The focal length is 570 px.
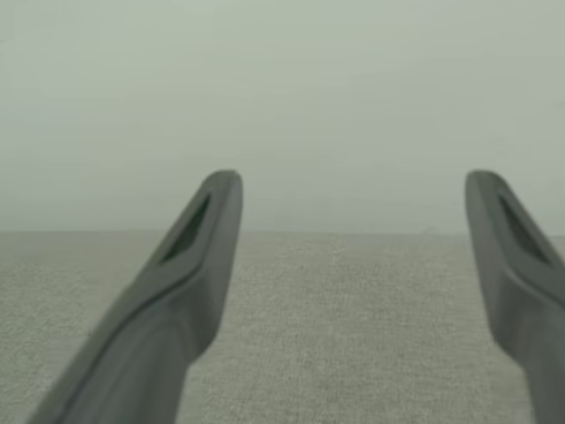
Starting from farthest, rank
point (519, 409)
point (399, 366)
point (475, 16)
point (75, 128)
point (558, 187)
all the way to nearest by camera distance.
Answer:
point (75, 128) > point (558, 187) > point (475, 16) > point (399, 366) > point (519, 409)

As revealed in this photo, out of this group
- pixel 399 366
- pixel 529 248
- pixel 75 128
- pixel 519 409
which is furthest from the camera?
pixel 75 128

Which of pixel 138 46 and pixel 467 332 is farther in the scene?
pixel 138 46

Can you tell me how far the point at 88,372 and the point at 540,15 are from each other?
1.949 ft

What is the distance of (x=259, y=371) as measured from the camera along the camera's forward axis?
0.345 meters

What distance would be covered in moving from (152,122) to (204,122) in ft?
0.210

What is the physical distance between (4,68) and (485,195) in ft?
2.376

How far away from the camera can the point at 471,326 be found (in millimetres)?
361

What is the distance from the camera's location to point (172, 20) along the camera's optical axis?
2.050 ft

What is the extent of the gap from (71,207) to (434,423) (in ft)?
1.938

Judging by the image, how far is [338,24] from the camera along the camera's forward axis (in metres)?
0.588

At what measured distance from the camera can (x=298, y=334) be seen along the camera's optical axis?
1.213 feet

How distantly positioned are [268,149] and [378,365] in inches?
14.78

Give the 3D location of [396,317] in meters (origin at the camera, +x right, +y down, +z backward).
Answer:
(0.077, 0.070, -0.378)

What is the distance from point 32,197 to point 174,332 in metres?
0.749

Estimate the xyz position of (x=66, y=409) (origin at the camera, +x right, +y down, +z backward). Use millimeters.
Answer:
(-25, 23, -71)

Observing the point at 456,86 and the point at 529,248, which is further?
the point at 456,86

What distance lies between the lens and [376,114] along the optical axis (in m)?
0.620

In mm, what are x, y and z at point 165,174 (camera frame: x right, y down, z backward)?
(-142, -48, -708)

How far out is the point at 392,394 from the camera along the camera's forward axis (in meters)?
0.316

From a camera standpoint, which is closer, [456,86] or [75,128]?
[456,86]

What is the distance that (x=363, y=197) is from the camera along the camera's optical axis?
666mm

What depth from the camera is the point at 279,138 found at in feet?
2.155
